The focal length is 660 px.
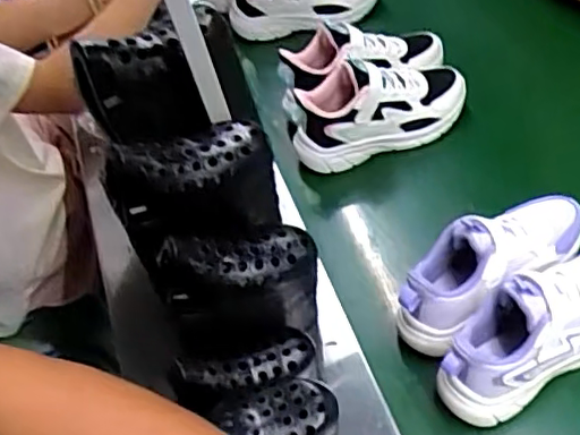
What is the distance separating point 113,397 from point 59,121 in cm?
98.3

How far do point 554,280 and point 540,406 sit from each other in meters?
0.125

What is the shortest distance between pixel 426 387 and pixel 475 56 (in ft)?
1.838

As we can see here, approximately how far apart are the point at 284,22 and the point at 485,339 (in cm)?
66.1

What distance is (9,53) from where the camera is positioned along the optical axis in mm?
931

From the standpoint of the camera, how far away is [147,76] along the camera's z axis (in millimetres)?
692

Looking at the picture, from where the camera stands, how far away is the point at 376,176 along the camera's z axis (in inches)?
35.19

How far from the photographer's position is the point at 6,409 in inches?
13.21

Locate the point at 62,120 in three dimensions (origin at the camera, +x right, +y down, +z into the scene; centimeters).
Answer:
(-38.0, -16.0, 126.6)

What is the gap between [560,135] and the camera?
876 millimetres

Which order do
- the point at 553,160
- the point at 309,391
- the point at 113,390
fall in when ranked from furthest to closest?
the point at 553,160 > the point at 309,391 > the point at 113,390

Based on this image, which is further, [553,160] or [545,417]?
[553,160]

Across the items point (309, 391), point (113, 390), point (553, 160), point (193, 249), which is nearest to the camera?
point (113, 390)

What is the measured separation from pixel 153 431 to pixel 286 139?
71.2cm

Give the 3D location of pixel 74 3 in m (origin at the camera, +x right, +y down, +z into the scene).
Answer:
(-0.330, -0.333, 1.181)

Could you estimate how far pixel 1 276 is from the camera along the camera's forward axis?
1.028m

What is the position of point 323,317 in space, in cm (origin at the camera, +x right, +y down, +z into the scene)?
(3.8, 10.8, 70.1)

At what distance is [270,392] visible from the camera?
20.62 inches

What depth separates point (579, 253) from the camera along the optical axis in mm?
672

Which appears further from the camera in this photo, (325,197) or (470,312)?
(325,197)

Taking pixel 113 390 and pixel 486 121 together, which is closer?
pixel 113 390

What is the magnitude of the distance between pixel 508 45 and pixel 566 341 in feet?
1.888

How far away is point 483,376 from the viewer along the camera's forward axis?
568mm
